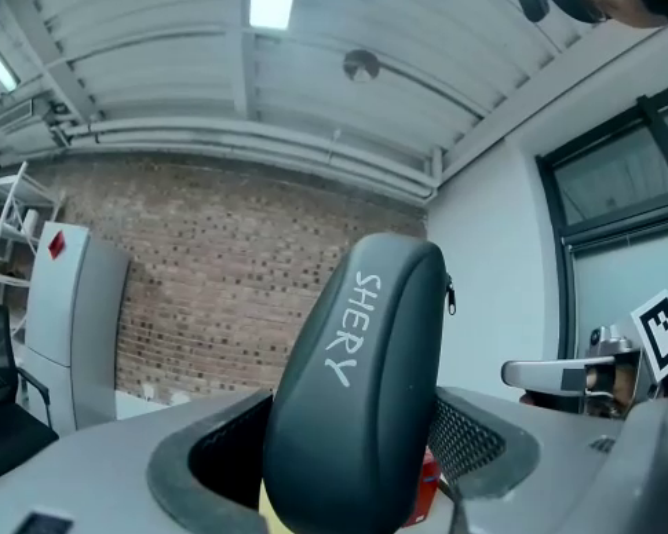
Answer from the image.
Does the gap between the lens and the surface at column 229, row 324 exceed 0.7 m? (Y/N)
Y
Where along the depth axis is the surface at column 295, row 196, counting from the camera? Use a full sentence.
Measured from the camera, the surface at column 295, row 196 is 1.8 m away.
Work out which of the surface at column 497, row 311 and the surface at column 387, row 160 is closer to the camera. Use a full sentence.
Of the surface at column 497, row 311 and the surface at column 387, row 160, the camera is closer to the surface at column 497, row 311.
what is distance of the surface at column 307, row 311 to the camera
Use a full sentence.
Measured from the camera, the surface at column 307, row 311 is 1.6 m away.
